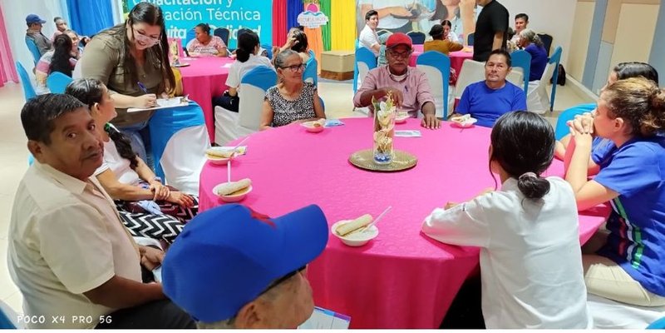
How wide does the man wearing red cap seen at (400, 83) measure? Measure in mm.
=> I'd estimate 470 mm.
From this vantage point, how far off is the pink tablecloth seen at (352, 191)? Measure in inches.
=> 82.6 in, roughly.
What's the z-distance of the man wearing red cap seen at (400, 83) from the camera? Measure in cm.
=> The camera is 366.6 cm from the man wearing red cap seen at (400, 83).
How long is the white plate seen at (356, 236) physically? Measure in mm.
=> 139 mm, roughly.
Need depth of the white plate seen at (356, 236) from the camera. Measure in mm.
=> Estimated at 1739 mm.
